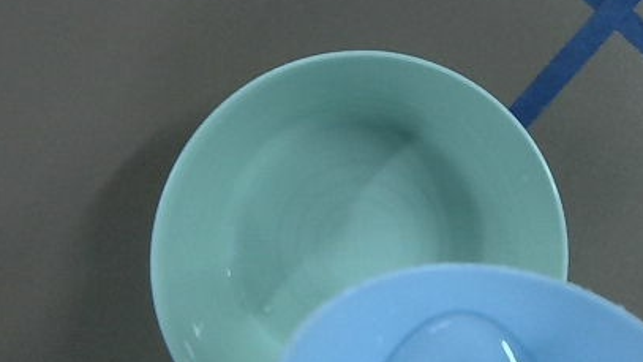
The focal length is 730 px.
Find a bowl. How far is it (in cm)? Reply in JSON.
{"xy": [346, 168], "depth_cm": 25.2}
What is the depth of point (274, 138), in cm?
24.3
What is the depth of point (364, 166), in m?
0.253
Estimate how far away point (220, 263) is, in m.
0.241
